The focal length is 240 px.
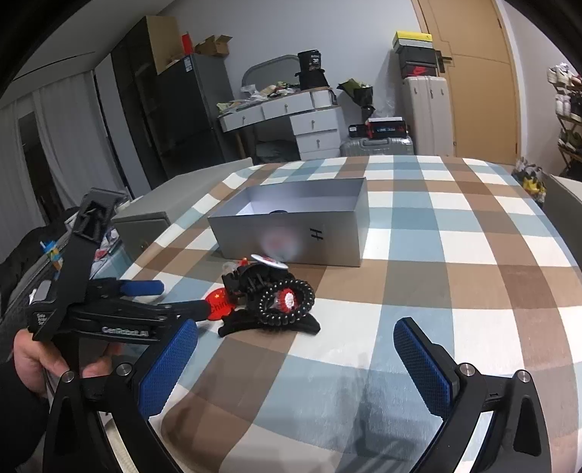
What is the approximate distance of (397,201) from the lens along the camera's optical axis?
0.340 metres

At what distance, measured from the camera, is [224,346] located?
7.34 inches

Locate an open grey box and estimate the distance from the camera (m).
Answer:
[291, 234], 0.246 m

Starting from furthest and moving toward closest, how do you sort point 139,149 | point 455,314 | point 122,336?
point 139,149, point 455,314, point 122,336

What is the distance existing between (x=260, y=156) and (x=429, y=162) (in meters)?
1.722

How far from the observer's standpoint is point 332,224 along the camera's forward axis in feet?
0.724

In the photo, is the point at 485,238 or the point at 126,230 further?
the point at 126,230

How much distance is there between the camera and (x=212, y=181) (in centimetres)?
57.3

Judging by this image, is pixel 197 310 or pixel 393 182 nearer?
pixel 197 310

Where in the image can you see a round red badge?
[219,304]

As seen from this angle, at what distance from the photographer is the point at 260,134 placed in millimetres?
2192

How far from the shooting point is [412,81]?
1128mm

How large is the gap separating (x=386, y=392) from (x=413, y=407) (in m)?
0.023

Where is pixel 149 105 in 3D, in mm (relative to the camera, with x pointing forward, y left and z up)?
(1919, 1528, 1436)

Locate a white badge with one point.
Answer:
[270, 259]

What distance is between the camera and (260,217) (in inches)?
9.80

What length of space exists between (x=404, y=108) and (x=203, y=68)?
1.765 metres

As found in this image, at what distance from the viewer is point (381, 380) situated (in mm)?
129

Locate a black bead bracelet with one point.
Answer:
(287, 301)

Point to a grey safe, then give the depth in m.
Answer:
(142, 226), 0.542 m

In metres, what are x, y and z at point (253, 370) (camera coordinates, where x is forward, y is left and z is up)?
(0.160, 0.030, -0.104)

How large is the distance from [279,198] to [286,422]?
285 mm

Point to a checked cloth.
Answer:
[443,291]
